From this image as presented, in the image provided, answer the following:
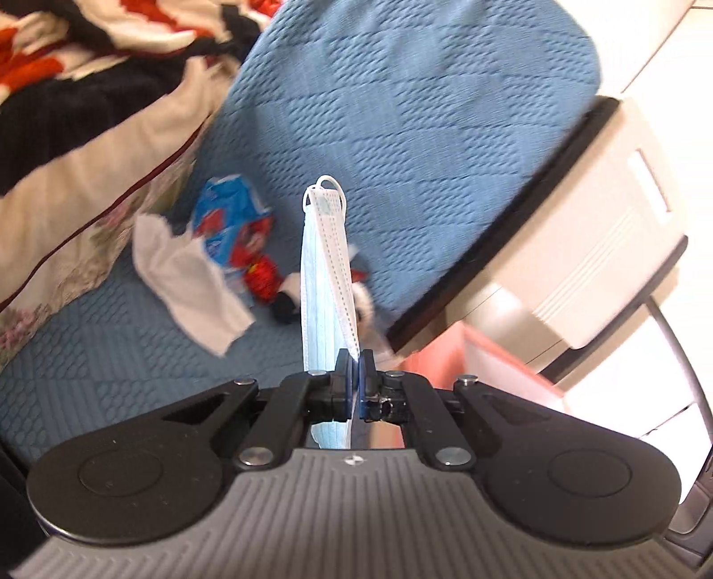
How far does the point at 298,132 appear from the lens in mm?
355

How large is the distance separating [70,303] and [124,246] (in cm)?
8.7

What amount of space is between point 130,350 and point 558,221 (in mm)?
519

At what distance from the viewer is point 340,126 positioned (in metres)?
0.350

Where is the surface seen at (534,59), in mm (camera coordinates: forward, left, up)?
(278, -205, 253)

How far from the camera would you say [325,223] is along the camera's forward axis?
0.157 meters

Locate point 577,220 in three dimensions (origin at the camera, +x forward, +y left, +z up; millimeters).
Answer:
(375, -300, 81)

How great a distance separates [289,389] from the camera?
0.092 meters

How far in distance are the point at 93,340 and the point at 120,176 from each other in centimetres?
15.7

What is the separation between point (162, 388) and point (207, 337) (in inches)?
2.95

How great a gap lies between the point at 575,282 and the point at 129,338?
57.9cm

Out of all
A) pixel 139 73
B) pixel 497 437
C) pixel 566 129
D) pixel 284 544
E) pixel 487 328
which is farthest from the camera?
pixel 487 328

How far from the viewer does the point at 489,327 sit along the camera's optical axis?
103.9cm

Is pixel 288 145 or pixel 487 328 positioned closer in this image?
pixel 288 145

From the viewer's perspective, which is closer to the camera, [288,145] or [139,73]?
[139,73]

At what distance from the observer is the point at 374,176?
0.377 metres

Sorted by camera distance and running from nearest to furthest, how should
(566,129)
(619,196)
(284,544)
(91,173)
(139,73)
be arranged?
(284,544) < (91,173) < (139,73) < (566,129) < (619,196)

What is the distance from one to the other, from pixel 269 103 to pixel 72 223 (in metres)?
0.249

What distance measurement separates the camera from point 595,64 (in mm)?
259

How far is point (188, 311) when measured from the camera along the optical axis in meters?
0.314

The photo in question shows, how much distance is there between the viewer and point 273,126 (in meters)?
0.354

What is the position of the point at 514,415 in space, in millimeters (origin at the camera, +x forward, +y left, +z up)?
(76, -42, -36)

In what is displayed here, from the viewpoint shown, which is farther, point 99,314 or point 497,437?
point 99,314
